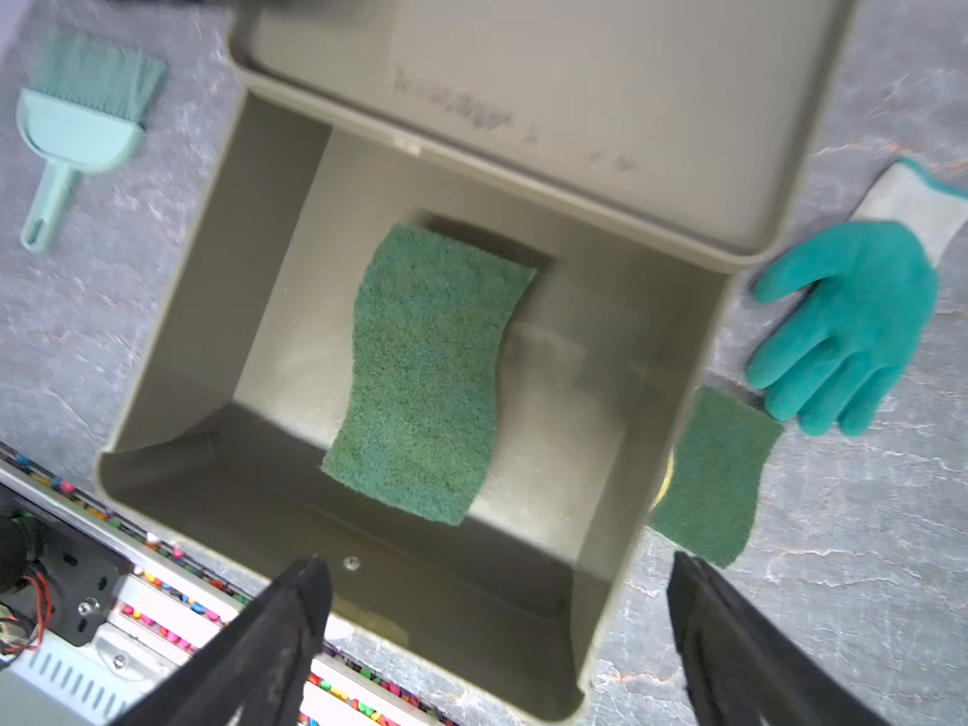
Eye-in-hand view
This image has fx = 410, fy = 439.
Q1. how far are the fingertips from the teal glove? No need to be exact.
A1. 346 mm

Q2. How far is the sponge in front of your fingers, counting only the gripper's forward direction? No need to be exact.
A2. 91 mm

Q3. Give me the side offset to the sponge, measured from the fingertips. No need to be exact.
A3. Left by 30 mm

